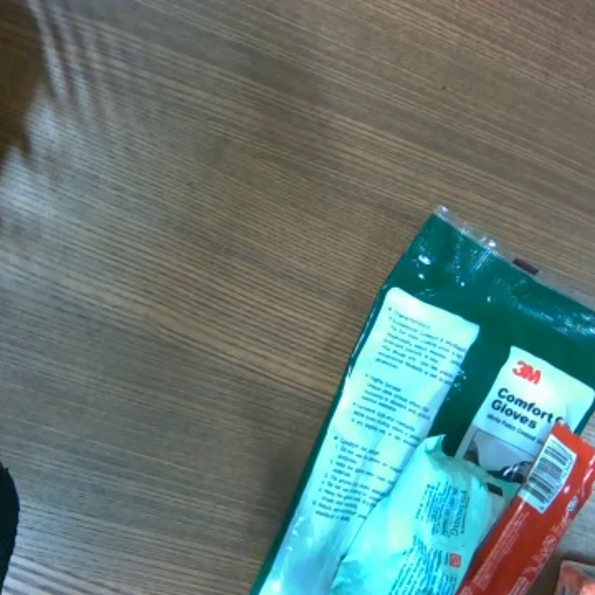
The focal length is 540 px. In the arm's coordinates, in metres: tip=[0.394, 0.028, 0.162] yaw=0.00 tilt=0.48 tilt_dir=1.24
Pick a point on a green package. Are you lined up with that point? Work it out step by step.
Green package: at (481, 357)
Going straight down, the gripper lands at: (261, 365)
Error right in the picture ~ 0.110 m
Error up in the picture ~ 0.004 m
Picture right, in the arm's axes = (cos(yaw), sin(yaw)) = (cos(0.00), sin(0.00)) = (1.000, 0.000)
Picture up, in the arm's axes = (-sin(yaw), cos(yaw)) = (0.000, 1.000)
Move = error right * picture right + error up * picture up = 0.110 * (1.000, 0.000) + 0.004 * (0.000, 1.000) = (0.110, 0.004) m
Target = tip + move = (0.394, 0.028) + (0.110, 0.004) = (0.504, 0.032) m
Distance to move = sqrt(0.110**2 + 0.004**2) = 0.110 m
Lined up (within 0.02 m)? 0.110 >= 0.02, so no
